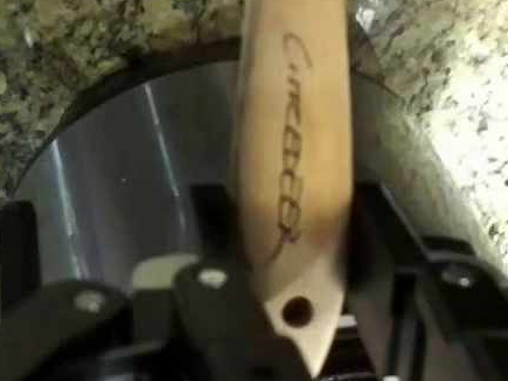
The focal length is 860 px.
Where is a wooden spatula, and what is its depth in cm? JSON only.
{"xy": [291, 170], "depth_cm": 15.9}
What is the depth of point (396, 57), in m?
0.45
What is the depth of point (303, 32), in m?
0.16
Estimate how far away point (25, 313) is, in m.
0.12
